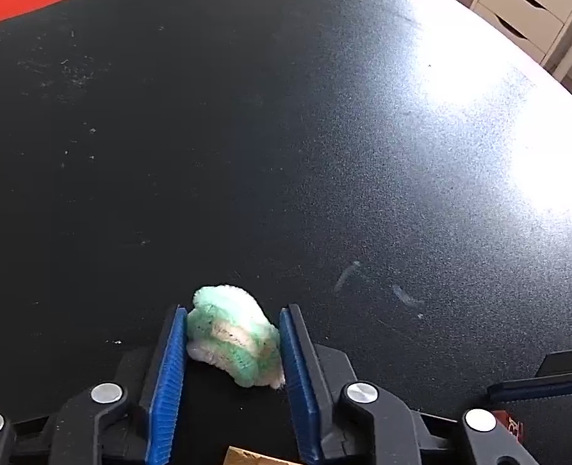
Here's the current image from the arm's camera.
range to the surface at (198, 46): 20 cm
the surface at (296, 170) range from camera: 17 cm
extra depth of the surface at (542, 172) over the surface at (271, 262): 7 cm
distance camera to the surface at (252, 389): 12 cm
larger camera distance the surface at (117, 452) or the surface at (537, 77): the surface at (537, 77)
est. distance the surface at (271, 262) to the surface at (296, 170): 4 cm
